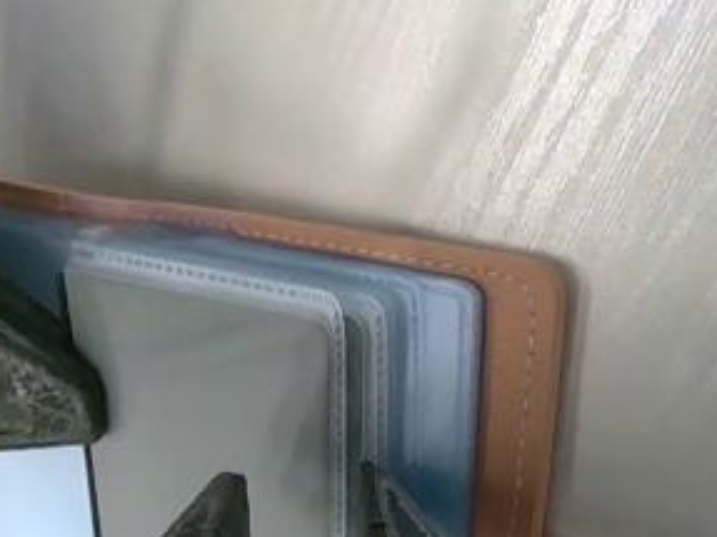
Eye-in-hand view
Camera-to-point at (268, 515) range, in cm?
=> Roughly 16.1 cm.
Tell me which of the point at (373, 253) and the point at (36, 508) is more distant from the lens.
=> That would be the point at (36, 508).
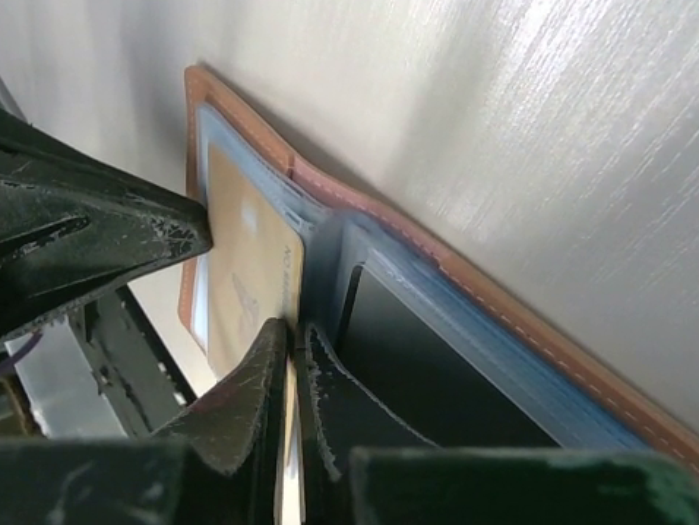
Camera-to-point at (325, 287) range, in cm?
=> Roughly 13.3 cm.
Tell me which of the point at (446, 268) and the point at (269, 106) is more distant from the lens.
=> That would be the point at (269, 106).
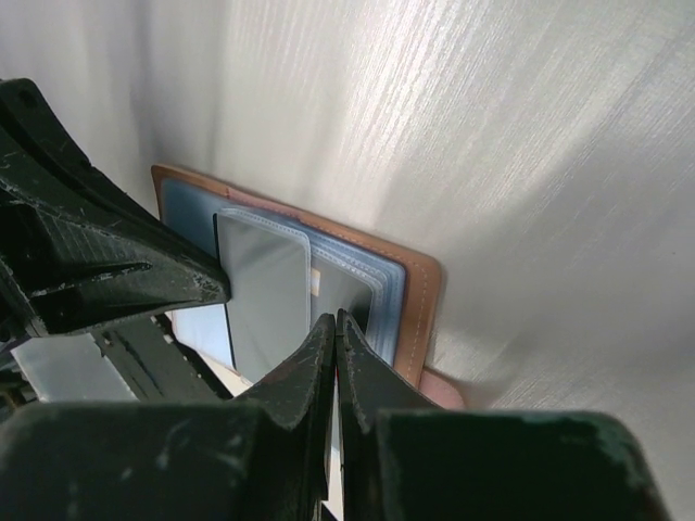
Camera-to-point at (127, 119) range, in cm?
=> Roughly 22.4 cm.
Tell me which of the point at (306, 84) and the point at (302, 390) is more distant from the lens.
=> That would be the point at (306, 84).
